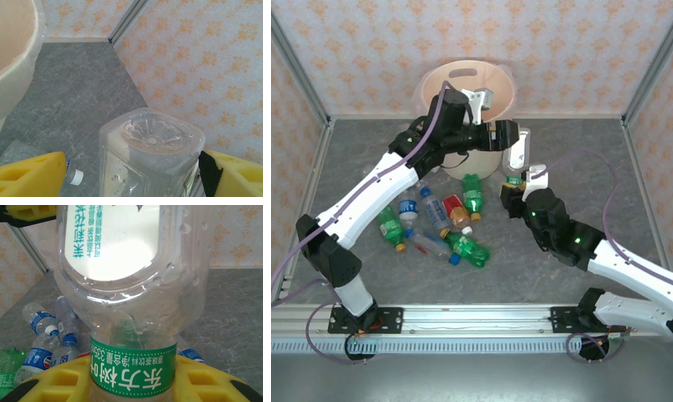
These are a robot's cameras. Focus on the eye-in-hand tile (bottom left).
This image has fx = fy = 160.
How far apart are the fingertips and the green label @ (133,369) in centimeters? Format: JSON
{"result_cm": 3.5}
